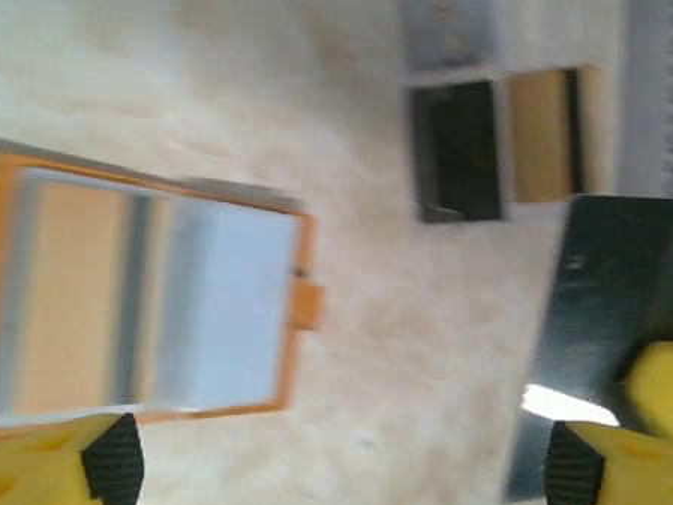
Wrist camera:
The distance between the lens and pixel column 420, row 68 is 15 inches.
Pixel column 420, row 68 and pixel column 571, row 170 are 5 inches apart.
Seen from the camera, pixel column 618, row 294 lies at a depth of 6 inches.
